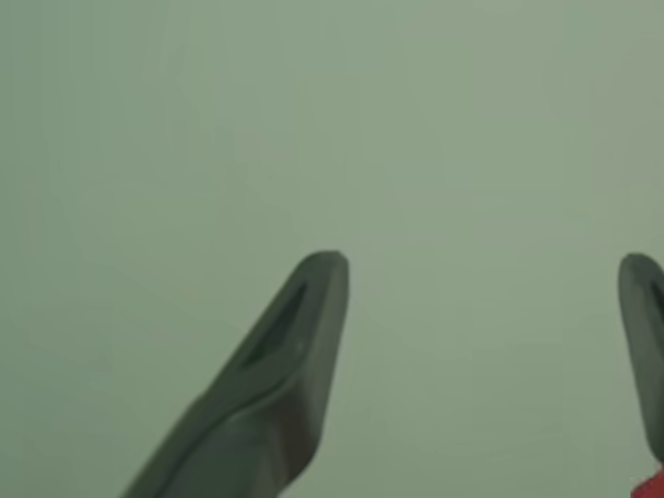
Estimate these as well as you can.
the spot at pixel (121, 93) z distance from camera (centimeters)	45.4
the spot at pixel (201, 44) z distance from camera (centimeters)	44.8
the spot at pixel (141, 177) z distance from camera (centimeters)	47.1
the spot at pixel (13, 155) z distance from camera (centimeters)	46.0
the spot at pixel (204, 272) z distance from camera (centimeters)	49.5
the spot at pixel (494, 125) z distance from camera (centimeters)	47.9
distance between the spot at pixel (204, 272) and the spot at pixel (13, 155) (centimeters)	13.5
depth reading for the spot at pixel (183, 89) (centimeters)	45.6
